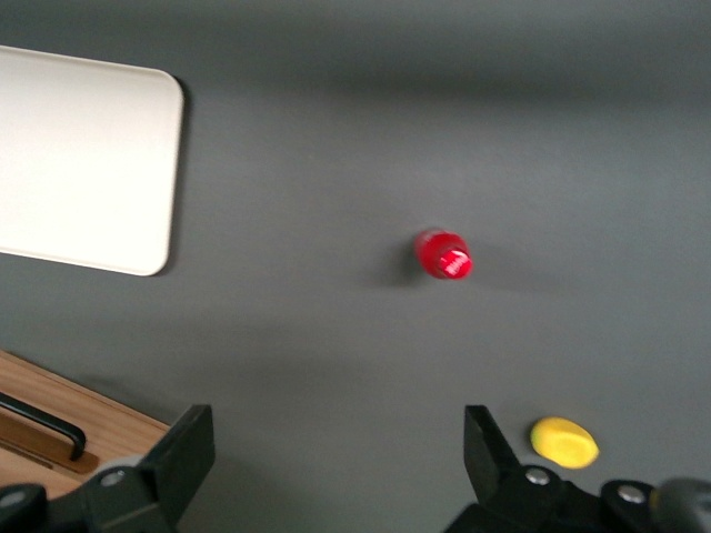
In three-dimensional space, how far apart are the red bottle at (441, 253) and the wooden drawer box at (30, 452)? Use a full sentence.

The distance separating the red bottle at (441, 253) and the wooden drawer box at (30, 452) is roughly 493 mm.

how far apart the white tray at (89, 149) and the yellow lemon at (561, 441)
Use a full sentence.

The white tray at (89, 149) and the yellow lemon at (561, 441) are 737 mm apart.

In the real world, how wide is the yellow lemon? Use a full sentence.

The span of the yellow lemon from edge to edge is 60 mm.

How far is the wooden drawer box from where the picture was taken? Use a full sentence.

The camera depth at the wooden drawer box is 466 mm.

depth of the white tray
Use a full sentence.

The z-distance from the camera to the white tray is 562 mm.

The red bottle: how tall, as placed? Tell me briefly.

The red bottle rises 184 mm from the table.

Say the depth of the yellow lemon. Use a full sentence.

From where the picture was taken, the yellow lemon is about 564 mm away.

